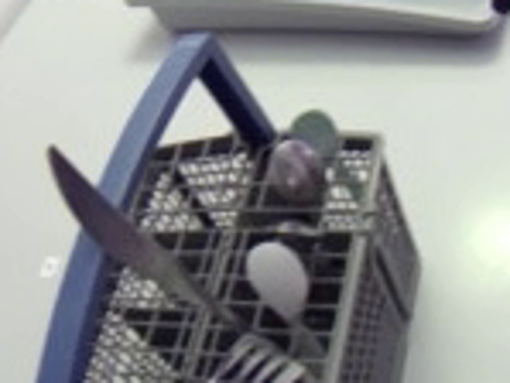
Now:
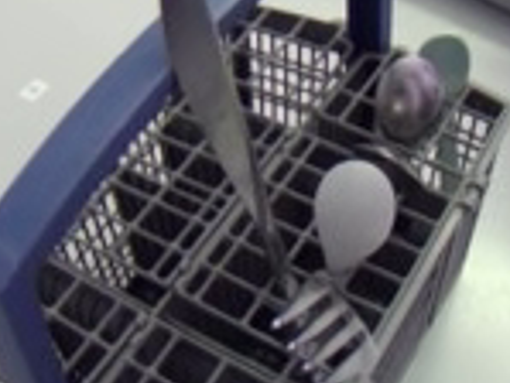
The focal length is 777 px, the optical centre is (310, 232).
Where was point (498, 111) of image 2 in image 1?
[369, 145]
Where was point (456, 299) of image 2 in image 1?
[430, 280]
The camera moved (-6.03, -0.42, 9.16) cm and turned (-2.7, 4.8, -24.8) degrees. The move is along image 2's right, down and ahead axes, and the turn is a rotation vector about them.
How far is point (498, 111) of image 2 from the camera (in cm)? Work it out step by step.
In image 1: (369, 145)
Lens distortion: small
Corrected for the turn = (369, 145) rotated by (2.7, -4.8, 24.8) degrees = (345, 128)
Parallax in x = 345 - 498 = -153 px
Pixels from centre = 345 - 310 = 35 px
Depth = (focal length · move right - pixels from centre · move ahead) / parallax = (777 · (-6.03) - 35 · 9.16) / (-153) = (-4685.31 - 320.6) / (-153) = -5005.91 / (-153) = 32.7 cm
